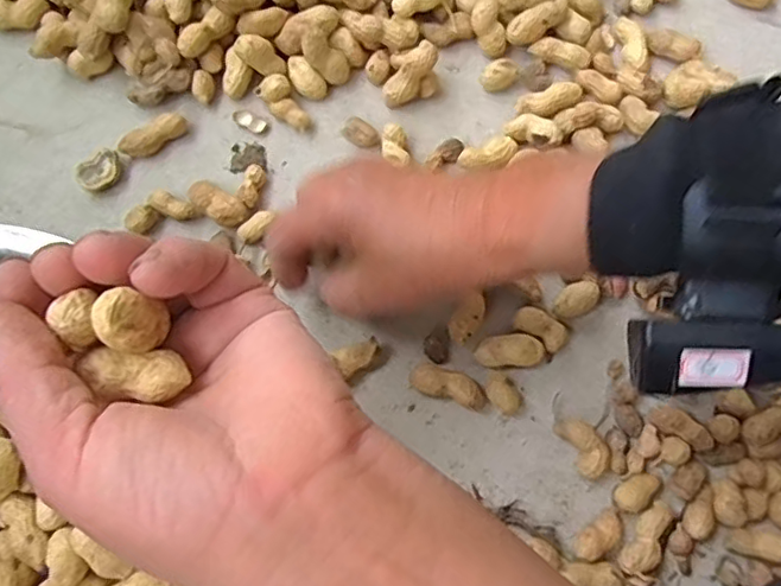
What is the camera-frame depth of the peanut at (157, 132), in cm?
36.9
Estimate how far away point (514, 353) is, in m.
0.331
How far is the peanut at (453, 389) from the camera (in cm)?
33.3
